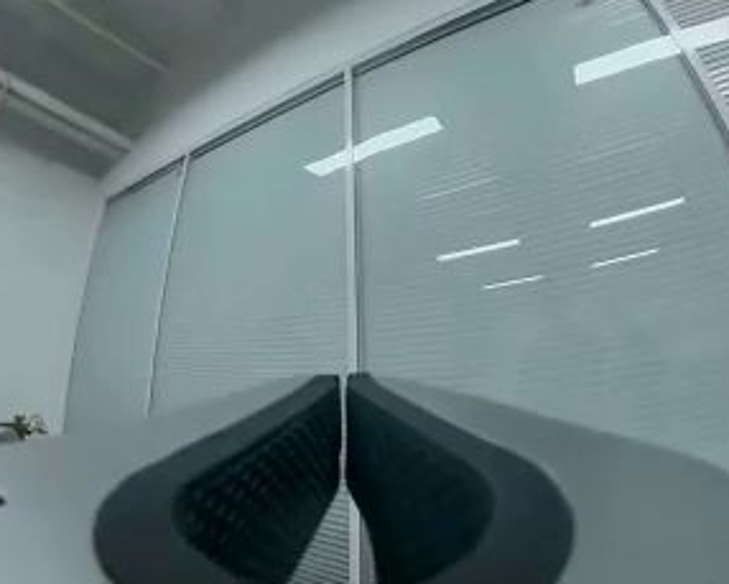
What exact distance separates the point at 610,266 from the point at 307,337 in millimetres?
890

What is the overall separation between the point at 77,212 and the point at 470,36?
2.835 m

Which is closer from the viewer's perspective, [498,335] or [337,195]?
[498,335]

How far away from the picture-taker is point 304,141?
144.3cm

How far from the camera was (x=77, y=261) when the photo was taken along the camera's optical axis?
2.385 meters

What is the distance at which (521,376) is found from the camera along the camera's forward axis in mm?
905

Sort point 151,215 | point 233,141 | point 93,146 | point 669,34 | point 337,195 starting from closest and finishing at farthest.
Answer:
point 669,34, point 337,195, point 233,141, point 151,215, point 93,146

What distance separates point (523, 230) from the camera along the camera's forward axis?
94.7 centimetres

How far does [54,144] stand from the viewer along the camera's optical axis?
226.0 cm

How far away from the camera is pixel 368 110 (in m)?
1.294

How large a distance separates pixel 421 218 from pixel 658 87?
2.448 ft

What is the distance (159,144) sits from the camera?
217.4 cm

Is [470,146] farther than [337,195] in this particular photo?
No

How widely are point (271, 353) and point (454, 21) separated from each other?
1.330 metres

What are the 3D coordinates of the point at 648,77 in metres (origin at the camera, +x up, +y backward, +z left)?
(0.516, -0.786, -0.767)

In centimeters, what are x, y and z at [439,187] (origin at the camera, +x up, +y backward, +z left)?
(29.9, -109.2, -22.4)

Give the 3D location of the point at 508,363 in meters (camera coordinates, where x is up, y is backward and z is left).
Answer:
(-0.179, -0.928, -0.343)

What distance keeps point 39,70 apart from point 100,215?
4.139 ft

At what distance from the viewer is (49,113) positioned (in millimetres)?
1941

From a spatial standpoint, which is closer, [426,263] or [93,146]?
[426,263]

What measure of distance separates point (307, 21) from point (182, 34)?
137.9 cm

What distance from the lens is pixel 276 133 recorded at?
154.7 cm

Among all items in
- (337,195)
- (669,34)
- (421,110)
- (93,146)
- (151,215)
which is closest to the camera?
(669,34)
